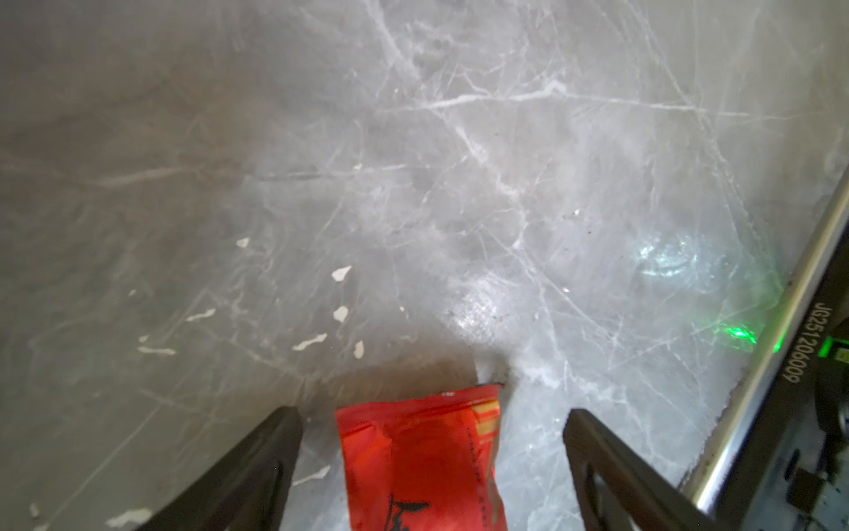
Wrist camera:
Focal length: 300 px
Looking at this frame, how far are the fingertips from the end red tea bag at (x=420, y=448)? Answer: 0.7 cm
